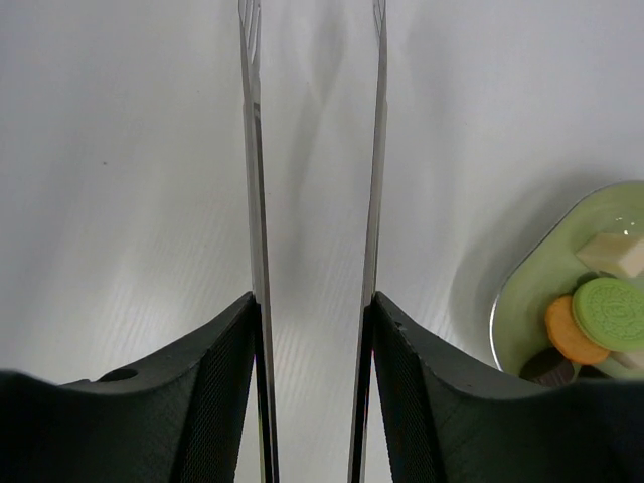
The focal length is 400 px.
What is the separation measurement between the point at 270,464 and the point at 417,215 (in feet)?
0.610

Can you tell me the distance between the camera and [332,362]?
0.253 meters

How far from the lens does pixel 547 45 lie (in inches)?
9.86

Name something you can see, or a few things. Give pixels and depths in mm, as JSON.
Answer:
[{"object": "dish", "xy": [523, 292], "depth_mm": 242}, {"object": "orange chunk", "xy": [569, 330], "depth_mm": 230}, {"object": "whitish chunk", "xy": [616, 254], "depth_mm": 221}]

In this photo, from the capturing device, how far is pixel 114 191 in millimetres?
255

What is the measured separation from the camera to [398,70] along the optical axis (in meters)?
0.252

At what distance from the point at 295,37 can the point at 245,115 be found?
6.0 cm

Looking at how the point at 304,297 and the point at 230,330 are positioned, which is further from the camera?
the point at 304,297

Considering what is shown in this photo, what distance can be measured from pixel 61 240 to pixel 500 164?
11.38 inches

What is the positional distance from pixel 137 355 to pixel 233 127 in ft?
0.528

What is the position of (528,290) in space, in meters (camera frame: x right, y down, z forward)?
(0.128, 0.028, 0.243)

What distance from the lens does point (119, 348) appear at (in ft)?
0.837

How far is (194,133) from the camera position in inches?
10.01

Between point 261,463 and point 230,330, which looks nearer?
point 230,330

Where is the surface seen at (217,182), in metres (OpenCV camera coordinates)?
(-0.067, -0.040, 0.254)

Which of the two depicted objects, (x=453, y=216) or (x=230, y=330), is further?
(x=453, y=216)

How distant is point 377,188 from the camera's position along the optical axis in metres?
0.252

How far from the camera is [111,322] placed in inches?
10.04
